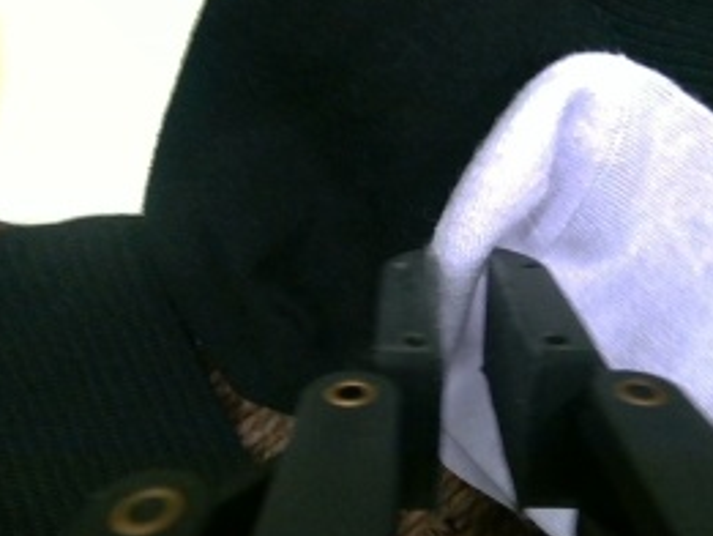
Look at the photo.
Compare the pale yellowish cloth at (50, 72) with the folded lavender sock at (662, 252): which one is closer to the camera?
Of the pale yellowish cloth at (50, 72) and the folded lavender sock at (662, 252), the shallower in depth is the folded lavender sock.

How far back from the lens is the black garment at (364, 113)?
The image puts the black garment at (364, 113) at a depth of 11.5 cm.

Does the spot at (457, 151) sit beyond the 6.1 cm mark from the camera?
yep

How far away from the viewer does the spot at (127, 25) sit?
Along the camera's viewing axis, the spot at (127, 25) is 13.2 cm out.

